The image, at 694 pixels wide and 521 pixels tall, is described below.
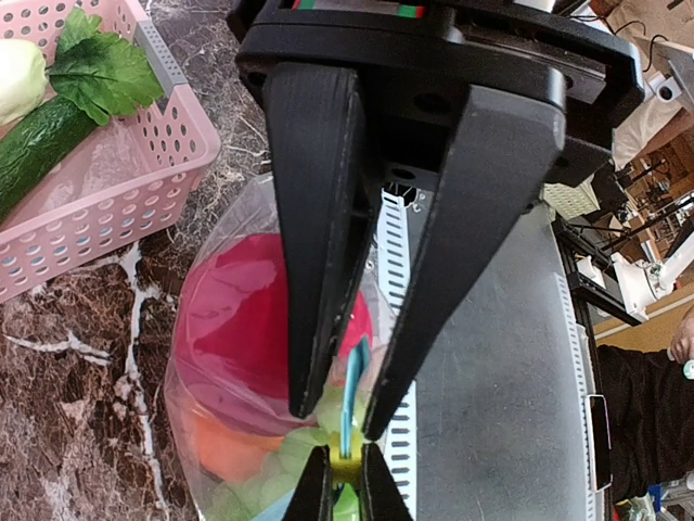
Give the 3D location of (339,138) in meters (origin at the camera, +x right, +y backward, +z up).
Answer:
(0.000, -0.068, 0.023)

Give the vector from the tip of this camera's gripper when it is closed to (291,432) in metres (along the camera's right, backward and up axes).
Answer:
(-0.016, -0.011, 0.003)

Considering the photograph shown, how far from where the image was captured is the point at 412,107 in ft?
0.239

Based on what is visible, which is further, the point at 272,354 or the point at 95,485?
the point at 95,485

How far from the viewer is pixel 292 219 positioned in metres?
0.074

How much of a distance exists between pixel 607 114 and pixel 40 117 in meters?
0.290

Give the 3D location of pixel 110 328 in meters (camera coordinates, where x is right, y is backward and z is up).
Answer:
(-0.141, -0.199, -0.041)

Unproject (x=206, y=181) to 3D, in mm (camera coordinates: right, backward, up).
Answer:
(-104, -280, 64)

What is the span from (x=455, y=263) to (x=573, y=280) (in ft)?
2.033

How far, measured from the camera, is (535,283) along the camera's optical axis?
0.484 metres

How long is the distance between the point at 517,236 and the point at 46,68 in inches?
23.00

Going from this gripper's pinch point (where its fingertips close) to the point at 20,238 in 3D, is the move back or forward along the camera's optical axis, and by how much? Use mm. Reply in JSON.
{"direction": "forward", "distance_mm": 31}

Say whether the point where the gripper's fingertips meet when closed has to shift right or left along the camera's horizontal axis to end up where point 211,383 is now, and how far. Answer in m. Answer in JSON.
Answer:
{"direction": "left", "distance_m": 0.041}

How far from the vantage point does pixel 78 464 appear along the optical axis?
155mm

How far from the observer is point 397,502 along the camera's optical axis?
63mm

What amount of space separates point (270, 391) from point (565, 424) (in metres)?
0.474

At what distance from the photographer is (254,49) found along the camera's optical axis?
6.9 centimetres

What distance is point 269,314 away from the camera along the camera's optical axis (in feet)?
0.350

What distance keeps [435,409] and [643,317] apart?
75.6cm

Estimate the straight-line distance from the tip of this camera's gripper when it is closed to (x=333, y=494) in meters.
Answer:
0.011

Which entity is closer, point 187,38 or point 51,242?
point 51,242

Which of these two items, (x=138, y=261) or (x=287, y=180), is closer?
(x=287, y=180)

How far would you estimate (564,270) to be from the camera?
0.572 meters

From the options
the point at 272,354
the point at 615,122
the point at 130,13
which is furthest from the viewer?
the point at 130,13

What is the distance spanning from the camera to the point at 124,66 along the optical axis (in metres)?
0.202

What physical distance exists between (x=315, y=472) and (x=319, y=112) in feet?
0.252

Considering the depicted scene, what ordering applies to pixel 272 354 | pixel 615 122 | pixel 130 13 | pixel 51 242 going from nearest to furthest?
1. pixel 615 122
2. pixel 272 354
3. pixel 51 242
4. pixel 130 13
